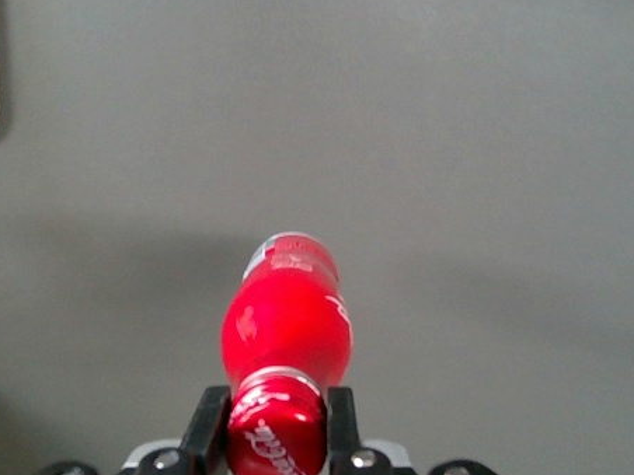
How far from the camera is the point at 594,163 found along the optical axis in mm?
479

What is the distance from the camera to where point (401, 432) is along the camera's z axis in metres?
0.544

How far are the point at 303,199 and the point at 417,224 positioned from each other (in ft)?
0.344

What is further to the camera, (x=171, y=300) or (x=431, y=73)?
(x=171, y=300)

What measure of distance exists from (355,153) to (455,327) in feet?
0.628

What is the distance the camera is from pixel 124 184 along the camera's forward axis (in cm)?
47.3

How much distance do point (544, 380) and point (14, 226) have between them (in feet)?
1.712

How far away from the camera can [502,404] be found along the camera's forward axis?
539 millimetres

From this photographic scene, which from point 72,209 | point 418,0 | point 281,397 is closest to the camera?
point 281,397

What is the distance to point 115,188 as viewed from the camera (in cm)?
47.4

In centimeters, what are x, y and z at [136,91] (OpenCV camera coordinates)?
(-15.3, -12.4, 45.3)

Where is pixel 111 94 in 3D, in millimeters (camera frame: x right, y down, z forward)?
(-175, -122, 453)

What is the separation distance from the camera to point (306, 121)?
46.3 cm

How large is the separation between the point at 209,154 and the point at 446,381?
0.313 meters

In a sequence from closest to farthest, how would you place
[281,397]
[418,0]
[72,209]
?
[281,397], [418,0], [72,209]

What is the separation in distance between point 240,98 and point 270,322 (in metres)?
0.322

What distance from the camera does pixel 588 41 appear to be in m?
0.452

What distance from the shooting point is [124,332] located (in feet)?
1.673

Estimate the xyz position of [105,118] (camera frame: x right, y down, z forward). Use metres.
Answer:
(-0.182, -0.103, 0.458)

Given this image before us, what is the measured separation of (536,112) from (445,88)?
0.270 feet

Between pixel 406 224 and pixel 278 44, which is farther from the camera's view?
pixel 406 224

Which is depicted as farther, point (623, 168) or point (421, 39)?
point (623, 168)

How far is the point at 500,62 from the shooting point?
454mm
